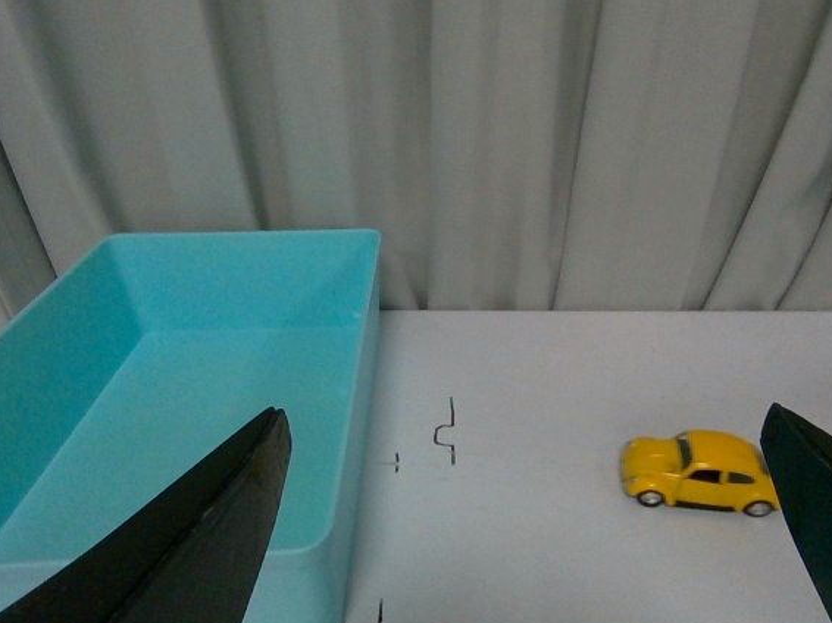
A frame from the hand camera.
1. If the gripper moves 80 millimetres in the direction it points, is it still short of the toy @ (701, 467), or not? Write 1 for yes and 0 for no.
1
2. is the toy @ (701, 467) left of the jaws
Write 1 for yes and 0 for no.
0
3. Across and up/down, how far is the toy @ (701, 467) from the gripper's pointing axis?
right by 146 millimetres, down by 220 millimetres
